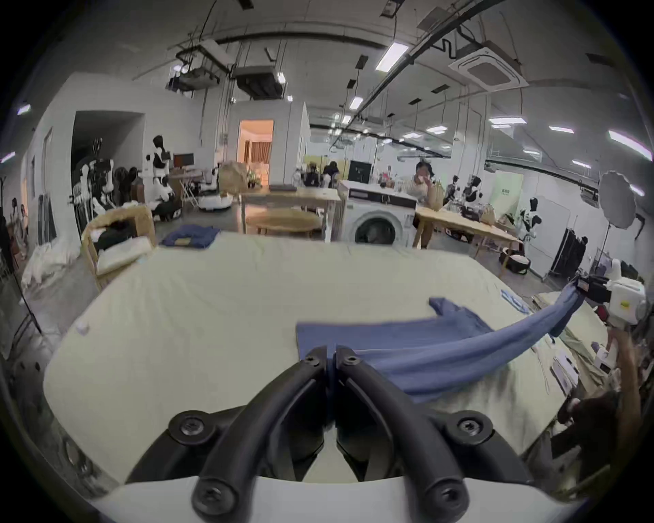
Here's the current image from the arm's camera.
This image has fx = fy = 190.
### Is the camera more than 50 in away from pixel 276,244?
no

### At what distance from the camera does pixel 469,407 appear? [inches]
11.0 in

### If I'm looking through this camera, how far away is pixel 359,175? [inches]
271.5 in

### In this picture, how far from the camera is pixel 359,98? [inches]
189.2 in

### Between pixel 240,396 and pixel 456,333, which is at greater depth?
pixel 456,333

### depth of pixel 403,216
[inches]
57.5 in

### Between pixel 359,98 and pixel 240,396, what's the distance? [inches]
287.4 in

